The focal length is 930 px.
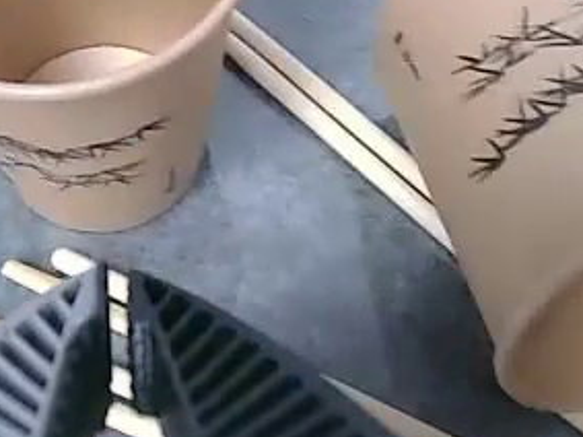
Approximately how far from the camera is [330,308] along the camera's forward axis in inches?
8.63

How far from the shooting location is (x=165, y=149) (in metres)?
0.185

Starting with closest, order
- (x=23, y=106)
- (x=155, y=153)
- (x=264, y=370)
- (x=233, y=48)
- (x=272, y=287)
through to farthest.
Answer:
(x=264, y=370)
(x=23, y=106)
(x=155, y=153)
(x=272, y=287)
(x=233, y=48)

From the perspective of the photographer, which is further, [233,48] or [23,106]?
[233,48]

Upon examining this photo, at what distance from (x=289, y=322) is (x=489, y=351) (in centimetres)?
4.5

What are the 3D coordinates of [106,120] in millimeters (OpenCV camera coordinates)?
(-32, -17, 156)

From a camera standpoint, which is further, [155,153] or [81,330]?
[155,153]

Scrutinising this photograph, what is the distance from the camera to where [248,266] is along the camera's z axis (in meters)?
0.221

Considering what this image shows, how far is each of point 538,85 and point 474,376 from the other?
7.4 centimetres

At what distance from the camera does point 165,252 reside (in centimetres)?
22.1

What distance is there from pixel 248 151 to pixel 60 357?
130mm

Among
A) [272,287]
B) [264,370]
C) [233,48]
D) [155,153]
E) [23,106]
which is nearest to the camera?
[264,370]

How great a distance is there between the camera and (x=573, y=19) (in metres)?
0.176

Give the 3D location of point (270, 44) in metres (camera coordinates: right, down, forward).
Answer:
(-0.005, -0.046, 0.243)

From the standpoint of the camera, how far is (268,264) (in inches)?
8.74

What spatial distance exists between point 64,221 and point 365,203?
0.073m

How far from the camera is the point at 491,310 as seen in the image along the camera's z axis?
174 millimetres

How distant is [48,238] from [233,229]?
0.045m

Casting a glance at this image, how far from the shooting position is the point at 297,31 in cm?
24.9

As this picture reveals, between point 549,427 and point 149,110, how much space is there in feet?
0.375

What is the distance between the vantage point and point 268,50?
0.795 feet

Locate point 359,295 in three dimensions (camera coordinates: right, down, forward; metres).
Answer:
(0.016, 0.018, 0.221)

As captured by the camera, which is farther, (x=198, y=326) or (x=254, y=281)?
(x=254, y=281)
